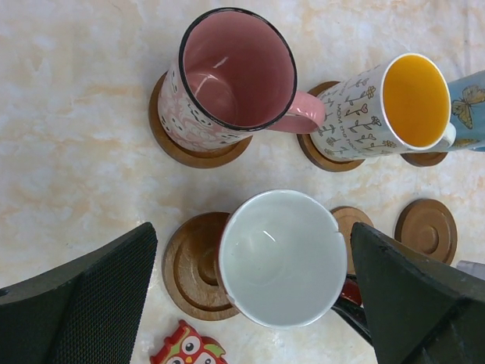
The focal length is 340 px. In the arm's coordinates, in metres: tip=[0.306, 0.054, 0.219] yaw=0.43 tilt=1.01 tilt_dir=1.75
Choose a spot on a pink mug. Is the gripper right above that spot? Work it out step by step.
Pink mug: pixel (230, 97)
Spot straight below the gripper: (177, 224)
Error right in the image ~ 0.046 m
Error up in the image ~ 0.130 m
Image right, in the arm's axes = (cos(yaw), sin(yaw)) = (cos(0.43), sin(0.43)) = (0.909, 0.417)
Image up, in the arm's axes = (-sin(yaw), cos(yaw)) = (-0.417, 0.909)
Move = error right * image right + error up * image up = 0.046 * (0.909, 0.417) + 0.130 * (-0.417, 0.909) = (-0.012, 0.137) m
Goal = tip + move = (0.306, 0.054) + (-0.012, 0.137) = (0.294, 0.191) m
Distance to move = sqrt((-0.012)**2 + 0.137**2) = 0.138 m
Lined up (within 0.02 m)? 0.138 >= 0.02, so no
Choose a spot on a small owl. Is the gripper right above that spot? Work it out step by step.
Small owl: pixel (188, 356)
Spot straight below the gripper: (177, 224)
Error right in the image ~ 0.011 m
Error up in the image ~ -0.124 m
Image right, in the arm's axes = (cos(yaw), sin(yaw)) = (cos(0.43), sin(0.43)) = (0.909, 0.417)
Image up, in the arm's axes = (-sin(yaw), cos(yaw)) = (-0.417, 0.909)
Move = error right * image right + error up * image up = 0.011 * (0.909, 0.417) + (-0.124) * (-0.417, 0.909) = (0.062, -0.108) m
Goal = tip + move = (0.306, 0.054) + (0.062, -0.108) = (0.368, -0.054) m
Distance to move = sqrt(0.062**2 + (-0.108)**2) = 0.125 m
Lined up (within 0.02 m)? 0.125 >= 0.02, so no
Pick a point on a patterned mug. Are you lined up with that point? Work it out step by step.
Patterned mug: pixel (395, 107)
Spot straight below the gripper: (177, 224)
Error right in the image ~ 0.203 m
Error up in the image ~ 0.119 m
Image right, in the arm's axes = (cos(yaw), sin(yaw)) = (cos(0.43), sin(0.43)) = (0.909, 0.417)
Image up, in the arm's axes = (-sin(yaw), cos(yaw)) = (-0.417, 0.909)
Move = error right * image right + error up * image up = 0.203 * (0.909, 0.417) + 0.119 * (-0.417, 0.909) = (0.135, 0.193) m
Goal = tip + move = (0.306, 0.054) + (0.135, 0.193) = (0.441, 0.247) m
Distance to move = sqrt(0.135**2 + 0.193**2) = 0.236 m
Lined up (within 0.02 m)? 0.236 >= 0.02, so no
